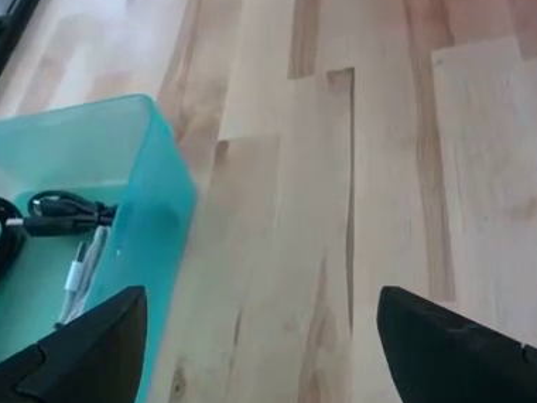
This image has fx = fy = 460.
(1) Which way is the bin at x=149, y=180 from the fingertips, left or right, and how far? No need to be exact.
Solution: left: 2 inches
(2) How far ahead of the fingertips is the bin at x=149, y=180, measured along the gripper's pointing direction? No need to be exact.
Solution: ~6 inches
